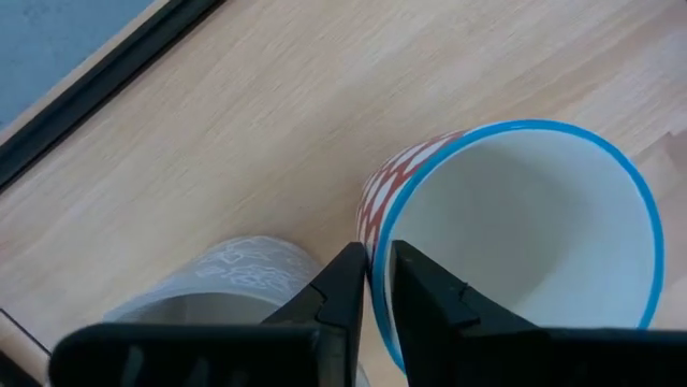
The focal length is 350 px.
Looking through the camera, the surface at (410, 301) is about 8.4 cm away.
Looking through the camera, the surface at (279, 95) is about 17.9 cm away.
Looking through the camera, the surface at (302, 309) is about 6.4 cm away.
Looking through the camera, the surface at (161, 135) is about 17.8 cm away.
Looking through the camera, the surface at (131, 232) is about 18.2 cm away.
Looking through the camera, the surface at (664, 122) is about 19.6 cm away.
